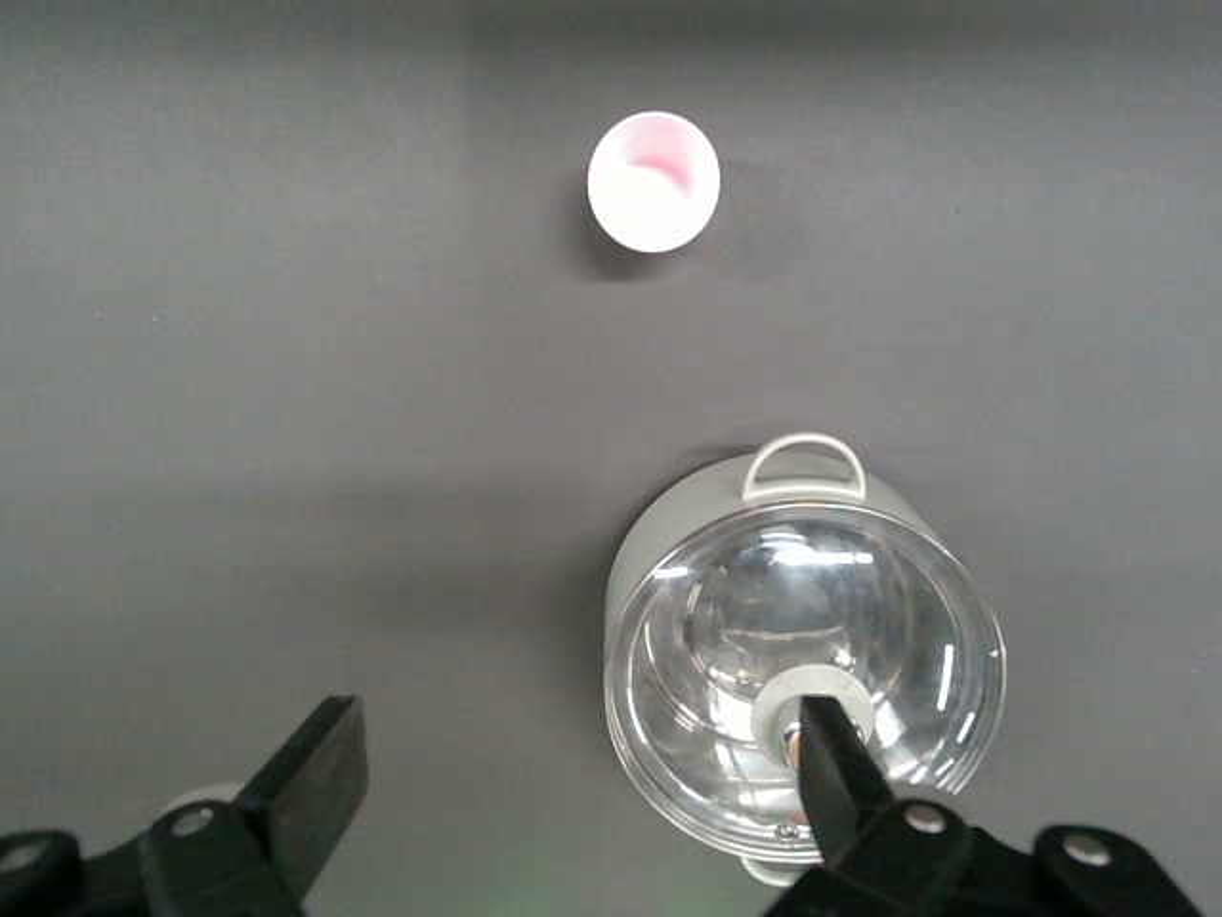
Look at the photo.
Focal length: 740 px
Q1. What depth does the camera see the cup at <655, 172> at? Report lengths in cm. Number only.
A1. 49.3

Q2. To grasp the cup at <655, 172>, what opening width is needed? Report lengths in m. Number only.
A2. 0.078

